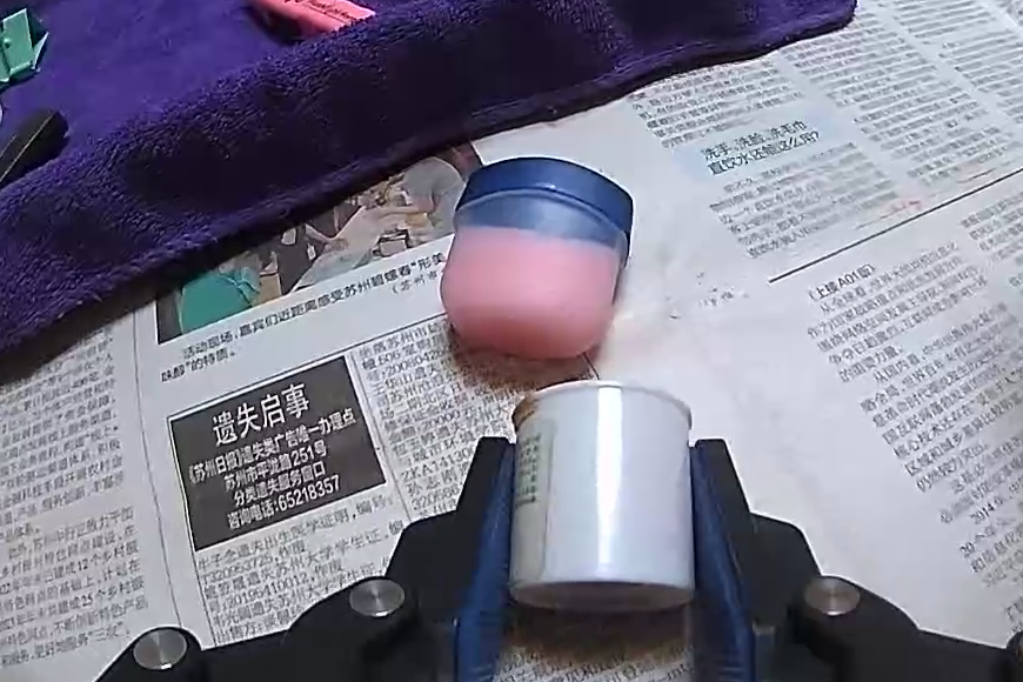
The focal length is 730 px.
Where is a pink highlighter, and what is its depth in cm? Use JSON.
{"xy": [307, 8], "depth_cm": 19.7}
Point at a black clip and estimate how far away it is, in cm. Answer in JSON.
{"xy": [15, 158], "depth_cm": 16.1}
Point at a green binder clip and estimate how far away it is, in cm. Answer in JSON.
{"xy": [4, 40], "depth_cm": 19.8}
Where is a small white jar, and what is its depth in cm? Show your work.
Position in the image: (603, 496)
Endpoints: (515, 495), (690, 495)
Span in the image = 690 − 515 = 175 px
Real span ≈ 2.6 cm
Depth = focal length × real span / span in the image = 730 × 2.6 / 175 = 10.8 cm
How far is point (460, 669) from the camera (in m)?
0.071
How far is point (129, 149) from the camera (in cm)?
13.3
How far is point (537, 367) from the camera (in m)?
0.144
